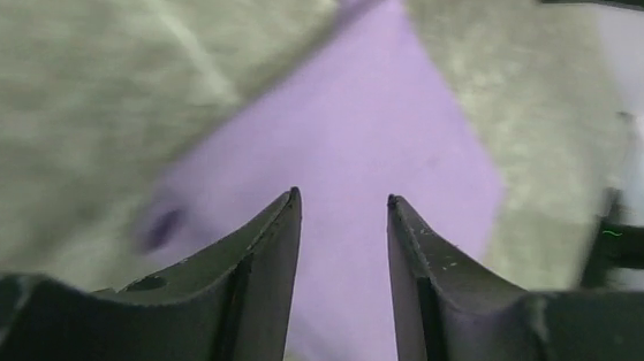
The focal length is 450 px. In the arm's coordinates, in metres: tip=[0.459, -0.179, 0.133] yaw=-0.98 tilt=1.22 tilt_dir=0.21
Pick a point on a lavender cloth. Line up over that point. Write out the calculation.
Lavender cloth: at (364, 124)
Spot straight below the gripper: (181, 211)
Error right in the picture ≈ 0.123 m
Error up in the picture ≈ 0.065 m
Picture right, in the arm's axes = (cos(yaw), sin(yaw)) = (cos(-0.98), sin(-0.98)) = (0.557, -0.830)
Picture up, in the arm's axes = (-sin(yaw), cos(yaw)) = (0.830, 0.557)
Move = error right × picture right + error up × picture up = 0.123 × (0.557, -0.830) + 0.065 × (0.830, 0.557) = (0.122, -0.066) m
Goal = tip + move = (0.459, -0.179) + (0.122, -0.066) = (0.581, -0.245) m
Length of the move = √(0.122² + (-0.066)²) = 0.139 m
Lined up already (within 0.02 m)? 0.139 ≥ 0.02, so no
